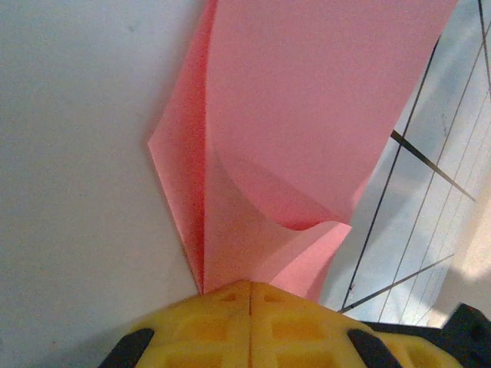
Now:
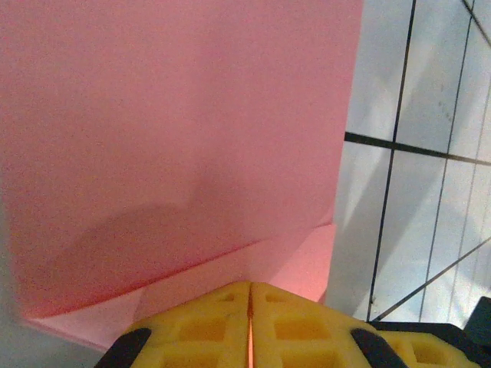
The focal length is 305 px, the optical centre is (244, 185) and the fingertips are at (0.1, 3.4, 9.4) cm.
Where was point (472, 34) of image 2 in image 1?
[479, 60]
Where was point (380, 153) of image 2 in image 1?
[392, 145]
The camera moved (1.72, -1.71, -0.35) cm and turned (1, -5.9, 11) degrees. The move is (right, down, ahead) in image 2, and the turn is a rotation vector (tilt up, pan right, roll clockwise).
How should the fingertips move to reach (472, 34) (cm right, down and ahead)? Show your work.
Match in image 1: (479, 60)
Lens distortion: small
Without the rotation = (479, 60) rotated by (-1, 5.9, -11) degrees = (500, 7)
Shift in x = 500 − 472 = 28 px
Pixels from centre = 500 − 244 = 256 px
Depth = (focal length × move right − pixels from centre × move ahead) / shift = (305 × 1.72 − 256 × (-0.35)) / 28 = (524.6 − (-89.6)) / 28 = 614.2 / 28 = 21.9 cm
Right of the camera ≈ 16.6 cm
Down from the camera ≈ -11.0 cm
From the fingertips = (right, down, depth) − fingertips = (16.6, -11.0, 21.9) − (0.1, 3.4, 9.4) = (16.5, -14.4, 12.5) cm
Between the fingers? no
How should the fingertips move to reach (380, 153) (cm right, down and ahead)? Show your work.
Match in image 1: (392, 145)
Lens distortion: small
Without the rotation = (392, 145) rotated by (-1, 5.9, -11) degrees = (422, 116)
Shift in x = 422 − 380 = 42 px
Pixels from centre = 422 − 244 = 178 px
Depth = (focal length × move right − pixels from centre × move ahead) / shift = (305 × 1.72 − 178 × (-0.35)) / 42 = (524.6 − (-62.3)) / 42 = 586.9 / 42 = 14.0 cm
Right of the camera = (x − centre x) × depth / focal length = (380 − 244) × 14.0 / 305 = 6.2 cm
Down from the camera = (y − centre y) × depth / focal length = (153 − 185) × 14.0 / 305 = -1.5 cm
From the fingertips = (right, down, depth) − fingertips = (6.2, -1.5, 14.0) − (0.1, 3.4, 9.4) = (6.1, -4.9, 4.6) cm
Between the fingers? no
